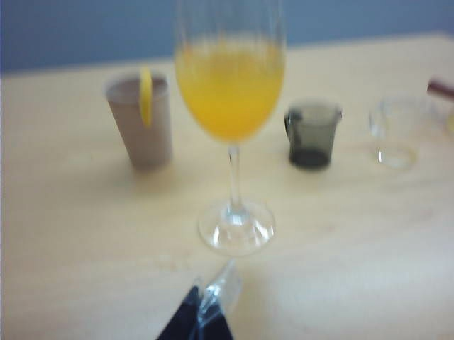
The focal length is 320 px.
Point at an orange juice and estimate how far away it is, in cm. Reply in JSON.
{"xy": [229, 78], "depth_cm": 20.2}
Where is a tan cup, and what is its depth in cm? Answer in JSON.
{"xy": [149, 144], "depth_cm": 36.9}
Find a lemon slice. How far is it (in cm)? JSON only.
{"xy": [145, 74], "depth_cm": 30.6}
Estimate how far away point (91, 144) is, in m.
0.444
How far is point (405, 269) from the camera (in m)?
0.265
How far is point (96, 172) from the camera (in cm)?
39.0
